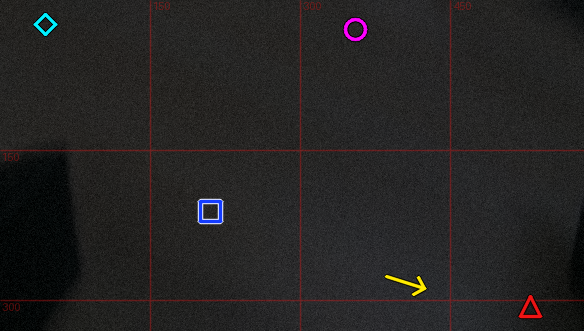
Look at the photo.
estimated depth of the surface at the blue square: 4.2in
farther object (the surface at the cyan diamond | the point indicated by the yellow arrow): the surface at the cyan diamond
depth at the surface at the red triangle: 4.0in
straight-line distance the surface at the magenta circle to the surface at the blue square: 2.1in
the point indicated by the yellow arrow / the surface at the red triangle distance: 0.7in
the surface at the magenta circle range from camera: 4.9in
